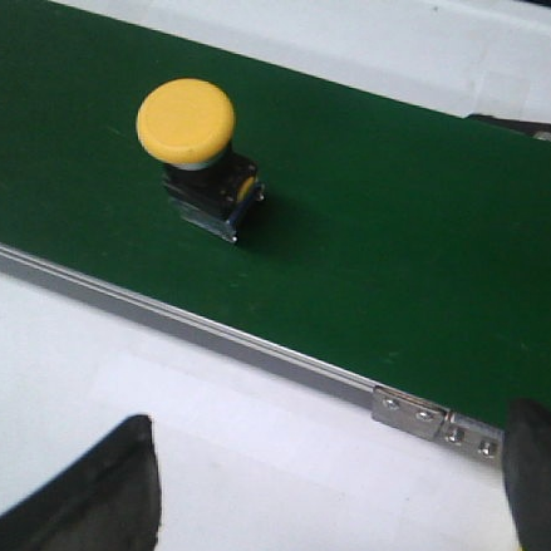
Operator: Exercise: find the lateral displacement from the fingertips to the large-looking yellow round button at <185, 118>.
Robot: Left: 56 mm
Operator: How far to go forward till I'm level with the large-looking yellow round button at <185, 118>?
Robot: Roughly 138 mm
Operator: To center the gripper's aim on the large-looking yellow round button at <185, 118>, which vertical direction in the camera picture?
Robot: Up
